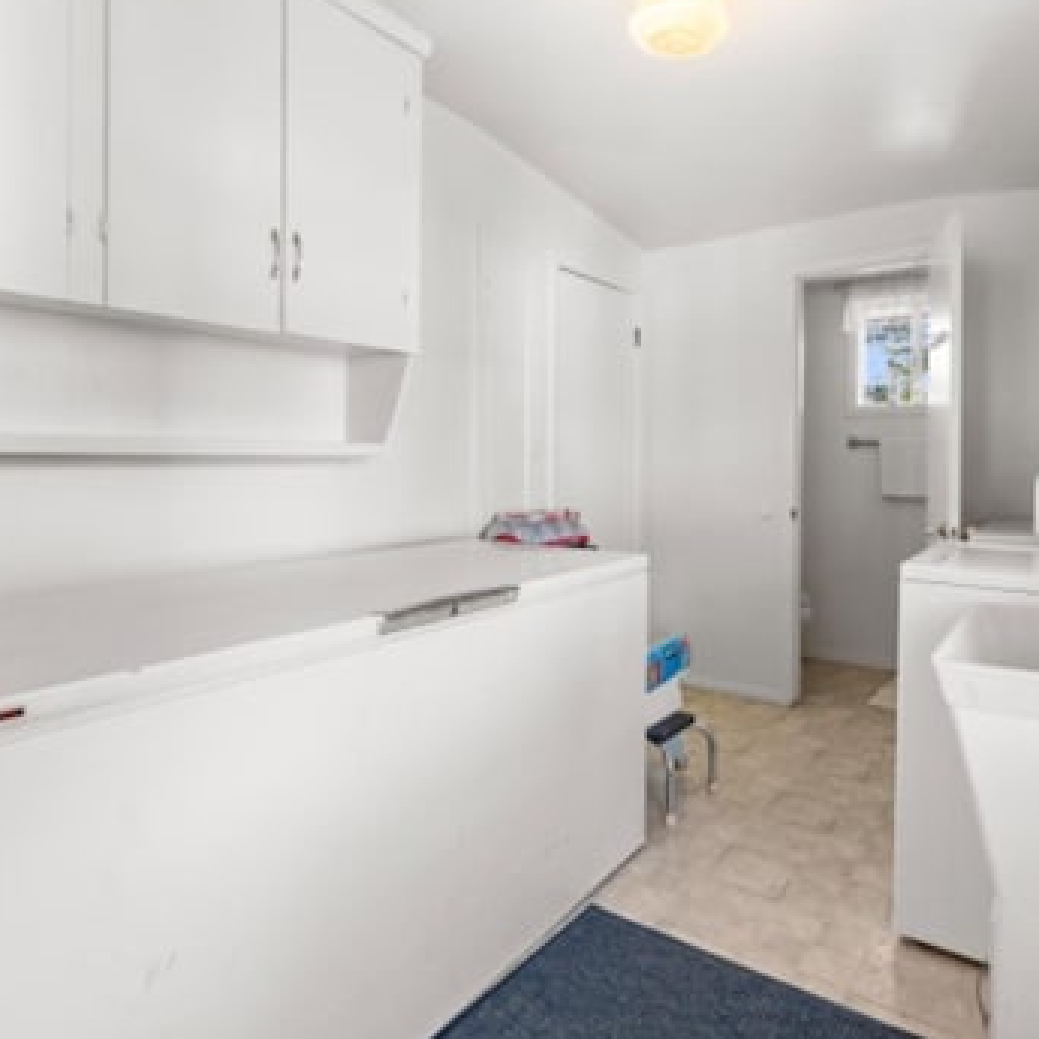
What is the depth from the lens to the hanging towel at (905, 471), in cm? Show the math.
Edges: (902, 436), (902, 499)
Actual size parallel to the image plane ≈ 34.5 cm
Apparent size = 499 - 436 = 63 px
Focal length ≈ 760 px
Distance from the camera = focal length × actual size / apparent size = 760 × 34.5 / 63 = 416.2 cm
